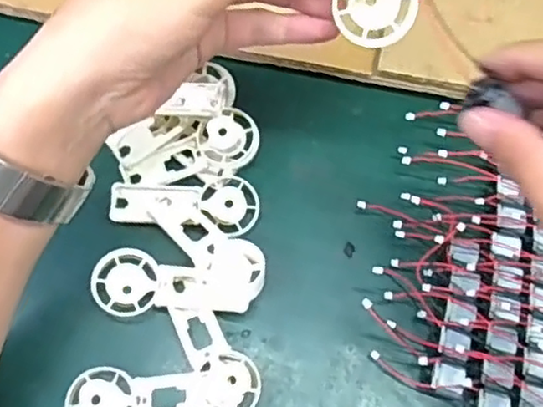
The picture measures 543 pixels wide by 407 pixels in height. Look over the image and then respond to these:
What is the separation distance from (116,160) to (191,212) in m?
0.06

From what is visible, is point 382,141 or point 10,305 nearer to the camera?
point 10,305

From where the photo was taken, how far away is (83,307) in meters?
0.40

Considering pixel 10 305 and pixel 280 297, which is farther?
pixel 280 297

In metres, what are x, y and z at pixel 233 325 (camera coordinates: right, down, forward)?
(-0.024, 0.075, 0.411)

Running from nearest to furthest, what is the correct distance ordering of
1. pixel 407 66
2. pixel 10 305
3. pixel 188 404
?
pixel 10 305, pixel 188 404, pixel 407 66

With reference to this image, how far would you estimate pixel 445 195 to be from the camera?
1.402 feet

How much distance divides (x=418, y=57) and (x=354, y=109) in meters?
0.06

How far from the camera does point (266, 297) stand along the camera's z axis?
41.9 cm

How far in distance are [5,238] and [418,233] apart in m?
0.24

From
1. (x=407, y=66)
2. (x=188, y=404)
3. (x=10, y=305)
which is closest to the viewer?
(x=10, y=305)

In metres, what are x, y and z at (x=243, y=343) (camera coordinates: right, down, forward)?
(-0.017, 0.086, 0.408)

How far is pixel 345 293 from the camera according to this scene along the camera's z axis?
0.42m

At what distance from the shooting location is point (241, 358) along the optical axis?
0.39 meters

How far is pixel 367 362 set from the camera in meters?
0.40

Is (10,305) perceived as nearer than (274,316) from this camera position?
Yes

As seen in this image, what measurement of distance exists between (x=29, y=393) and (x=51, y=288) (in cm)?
6.1

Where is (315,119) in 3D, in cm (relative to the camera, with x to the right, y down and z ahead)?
(3.1, -5.9, 45.8)

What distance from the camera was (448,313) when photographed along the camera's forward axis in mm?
399

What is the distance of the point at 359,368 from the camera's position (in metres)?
0.40

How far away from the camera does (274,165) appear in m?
0.44

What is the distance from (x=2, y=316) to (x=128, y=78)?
131 mm

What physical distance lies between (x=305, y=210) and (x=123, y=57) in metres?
0.20
